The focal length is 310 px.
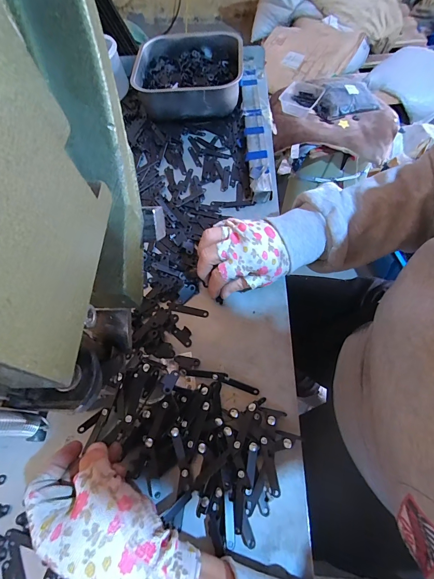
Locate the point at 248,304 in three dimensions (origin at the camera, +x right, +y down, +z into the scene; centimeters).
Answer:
(3.8, 1.8, 37.5)

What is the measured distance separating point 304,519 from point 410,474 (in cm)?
10.0

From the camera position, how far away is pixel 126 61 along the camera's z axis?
56.4 cm

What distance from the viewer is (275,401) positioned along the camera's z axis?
32.0 cm

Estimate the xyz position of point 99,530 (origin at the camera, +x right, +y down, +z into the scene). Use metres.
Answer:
(-0.077, 0.158, 0.206)

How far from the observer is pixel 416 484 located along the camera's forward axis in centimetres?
24.5

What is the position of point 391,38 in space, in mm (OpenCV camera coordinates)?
(1001, -1438, 1732)

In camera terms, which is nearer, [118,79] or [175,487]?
[175,487]

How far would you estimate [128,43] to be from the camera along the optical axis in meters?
1.45

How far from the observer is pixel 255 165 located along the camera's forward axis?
447 mm

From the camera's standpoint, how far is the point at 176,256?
0.41 m

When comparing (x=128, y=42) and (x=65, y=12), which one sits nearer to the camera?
(x=65, y=12)

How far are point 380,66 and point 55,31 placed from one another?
2.14m

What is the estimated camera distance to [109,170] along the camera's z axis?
165 mm

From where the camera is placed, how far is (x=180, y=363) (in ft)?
1.14

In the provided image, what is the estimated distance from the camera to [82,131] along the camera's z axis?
0.517ft

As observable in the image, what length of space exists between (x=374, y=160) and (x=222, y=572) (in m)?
1.06

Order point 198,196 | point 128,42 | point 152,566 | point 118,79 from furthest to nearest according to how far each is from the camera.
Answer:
point 128,42
point 118,79
point 198,196
point 152,566

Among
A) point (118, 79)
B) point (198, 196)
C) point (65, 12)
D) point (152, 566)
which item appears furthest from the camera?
point (118, 79)

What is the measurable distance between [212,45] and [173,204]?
34.5 cm

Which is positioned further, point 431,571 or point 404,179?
point 404,179

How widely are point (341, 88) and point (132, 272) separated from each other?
1.09 metres

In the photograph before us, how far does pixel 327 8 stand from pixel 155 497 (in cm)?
242.0
